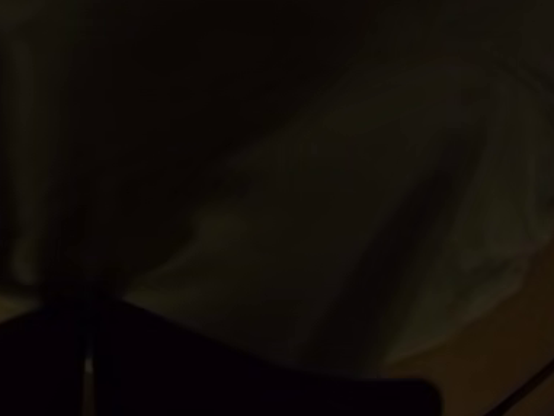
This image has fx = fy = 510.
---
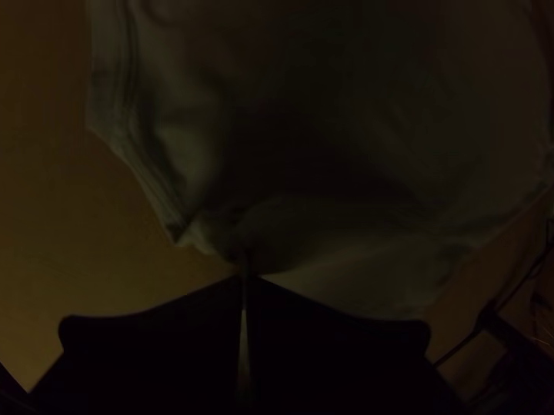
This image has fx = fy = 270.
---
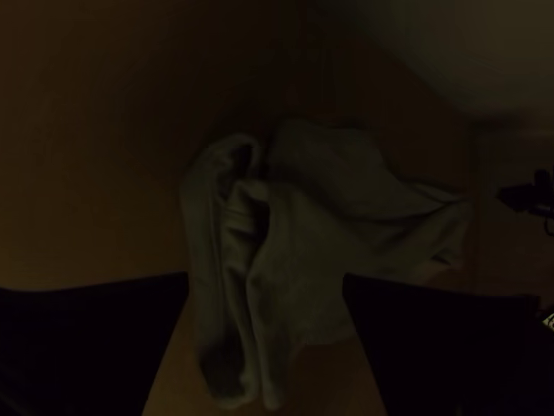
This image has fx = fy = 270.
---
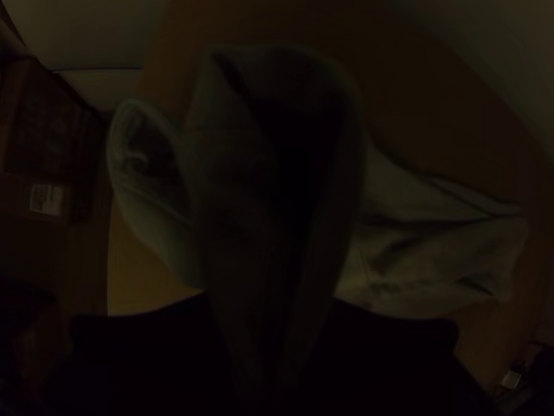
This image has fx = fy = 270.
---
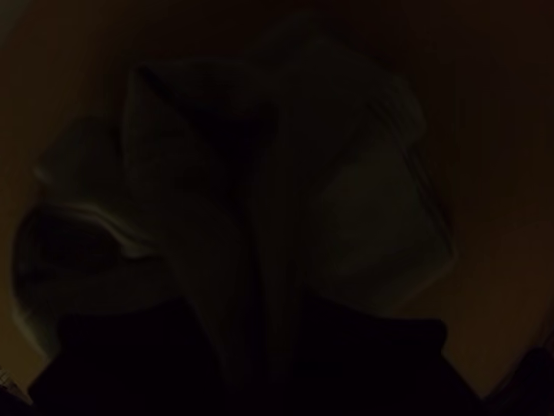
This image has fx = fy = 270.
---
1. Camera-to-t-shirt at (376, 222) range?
12.7 cm
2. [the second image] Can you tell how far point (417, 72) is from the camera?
16.1 cm
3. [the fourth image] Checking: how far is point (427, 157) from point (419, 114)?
5.0 cm
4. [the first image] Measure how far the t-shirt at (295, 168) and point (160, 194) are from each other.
3.2 cm
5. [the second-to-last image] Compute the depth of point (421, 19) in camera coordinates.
28.4 cm
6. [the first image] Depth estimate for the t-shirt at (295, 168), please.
11.7 cm
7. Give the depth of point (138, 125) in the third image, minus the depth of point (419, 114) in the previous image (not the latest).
-10.3 cm
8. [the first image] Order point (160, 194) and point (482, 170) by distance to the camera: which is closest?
point (160, 194)
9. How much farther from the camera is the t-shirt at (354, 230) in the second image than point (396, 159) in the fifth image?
2.2 cm
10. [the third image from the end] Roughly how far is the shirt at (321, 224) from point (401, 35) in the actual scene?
35.7 cm
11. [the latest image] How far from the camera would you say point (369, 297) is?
12.9 cm
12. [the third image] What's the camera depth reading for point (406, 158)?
35.9 cm
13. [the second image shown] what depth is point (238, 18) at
12.5 cm
